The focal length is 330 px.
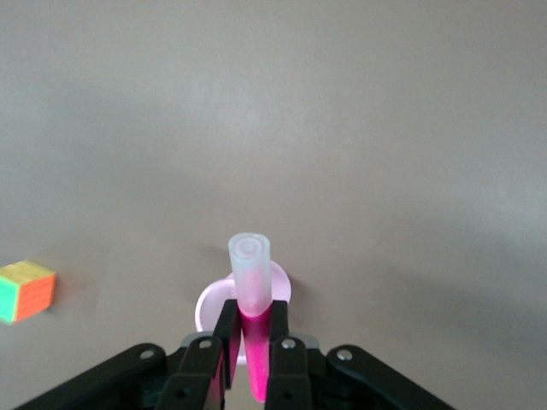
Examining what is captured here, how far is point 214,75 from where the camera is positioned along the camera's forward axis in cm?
41.2

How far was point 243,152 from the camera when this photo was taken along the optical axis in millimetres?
416

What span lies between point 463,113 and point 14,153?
61.6cm

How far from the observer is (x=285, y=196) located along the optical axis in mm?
411

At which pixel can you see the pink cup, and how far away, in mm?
(207, 306), 367 mm

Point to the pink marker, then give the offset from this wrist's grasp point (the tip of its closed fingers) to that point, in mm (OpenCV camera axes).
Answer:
[255,328], offset (1, -7, -11)

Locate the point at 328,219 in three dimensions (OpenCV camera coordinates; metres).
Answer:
(0.064, 0.013, 0.402)

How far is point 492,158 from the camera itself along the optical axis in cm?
35.2

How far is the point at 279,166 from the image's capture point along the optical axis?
1.337 feet

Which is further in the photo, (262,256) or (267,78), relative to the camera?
(267,78)

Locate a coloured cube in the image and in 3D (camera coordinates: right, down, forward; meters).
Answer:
(26, 291), at (-0.358, 0.119, 0.471)

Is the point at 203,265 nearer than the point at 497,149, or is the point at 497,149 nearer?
the point at 497,149

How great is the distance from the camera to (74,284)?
50.4cm

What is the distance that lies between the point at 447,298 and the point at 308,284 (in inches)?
6.40

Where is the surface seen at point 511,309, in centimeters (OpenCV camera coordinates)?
(26.3, 11.3, 36.7)

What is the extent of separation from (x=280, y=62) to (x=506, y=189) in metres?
0.29

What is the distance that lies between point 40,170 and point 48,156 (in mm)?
26

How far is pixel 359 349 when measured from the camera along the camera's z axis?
0.371 ft

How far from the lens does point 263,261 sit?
0.13 m

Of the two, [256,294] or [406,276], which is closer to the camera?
[256,294]
